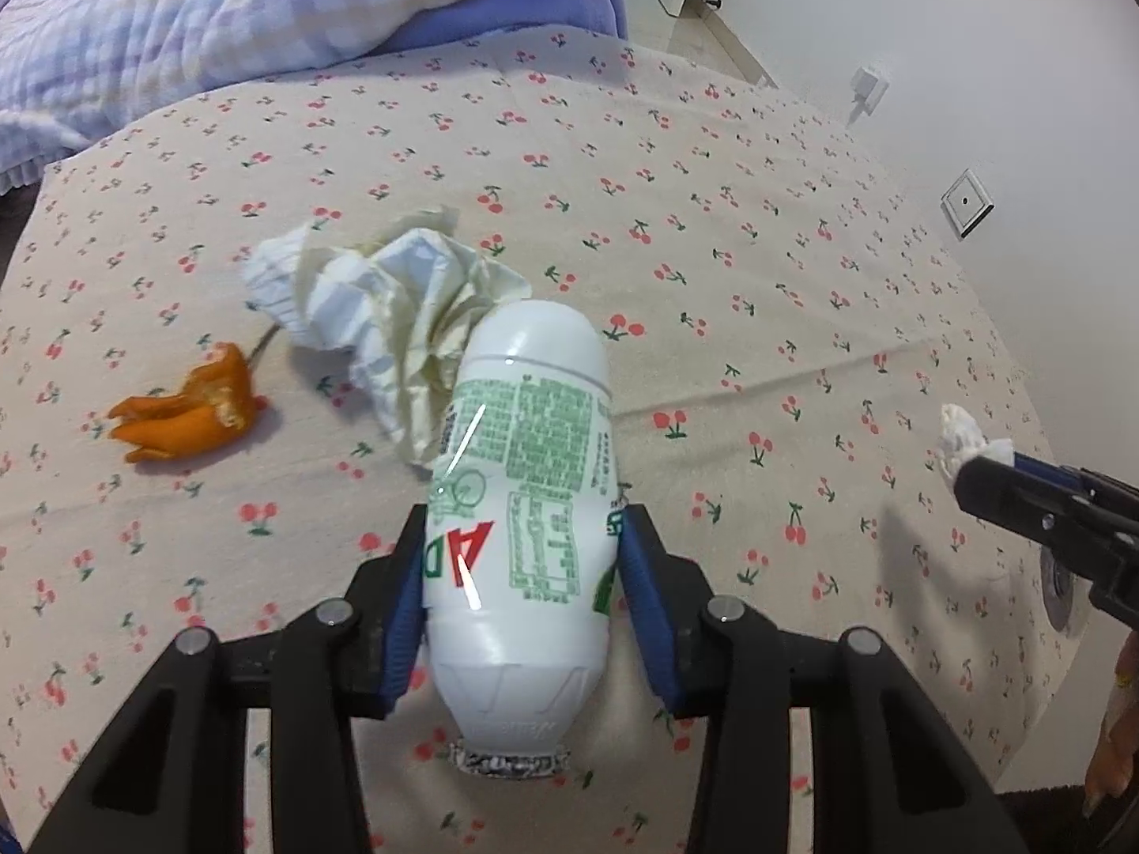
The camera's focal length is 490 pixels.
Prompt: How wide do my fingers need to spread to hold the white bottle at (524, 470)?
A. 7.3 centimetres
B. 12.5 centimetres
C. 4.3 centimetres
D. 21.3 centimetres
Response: C

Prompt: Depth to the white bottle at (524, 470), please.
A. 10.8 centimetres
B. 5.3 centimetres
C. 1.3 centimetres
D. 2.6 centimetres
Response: A

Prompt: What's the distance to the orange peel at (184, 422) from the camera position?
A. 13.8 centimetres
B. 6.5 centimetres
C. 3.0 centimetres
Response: A

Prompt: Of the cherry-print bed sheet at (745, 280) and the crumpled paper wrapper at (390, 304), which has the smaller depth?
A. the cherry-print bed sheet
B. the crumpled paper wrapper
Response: B

